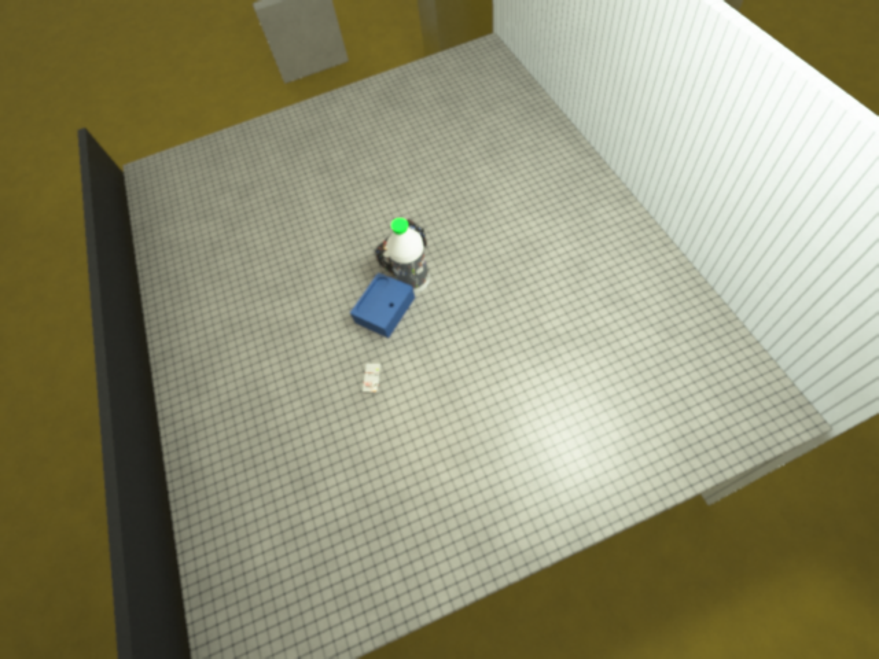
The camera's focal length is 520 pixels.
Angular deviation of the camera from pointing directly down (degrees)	30
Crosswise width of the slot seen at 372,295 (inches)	1.2
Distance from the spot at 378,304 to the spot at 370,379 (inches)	6.1
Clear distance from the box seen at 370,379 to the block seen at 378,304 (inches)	2.4
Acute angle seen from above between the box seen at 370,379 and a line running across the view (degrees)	86
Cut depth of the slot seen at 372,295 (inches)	0.3
